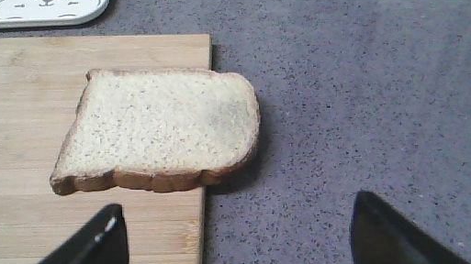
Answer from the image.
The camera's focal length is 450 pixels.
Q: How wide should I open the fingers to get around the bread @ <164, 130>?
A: 13.8 centimetres
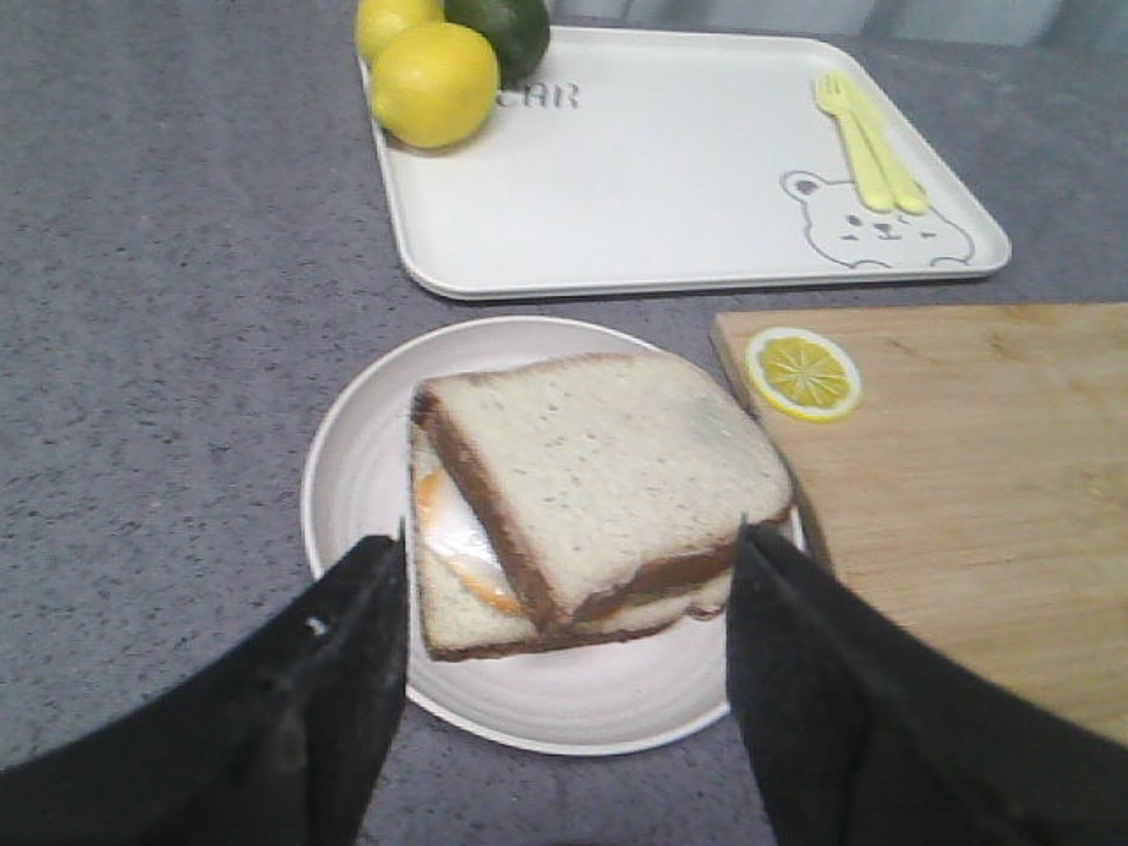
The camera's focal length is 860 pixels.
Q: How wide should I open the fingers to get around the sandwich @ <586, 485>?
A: 15.3 centimetres
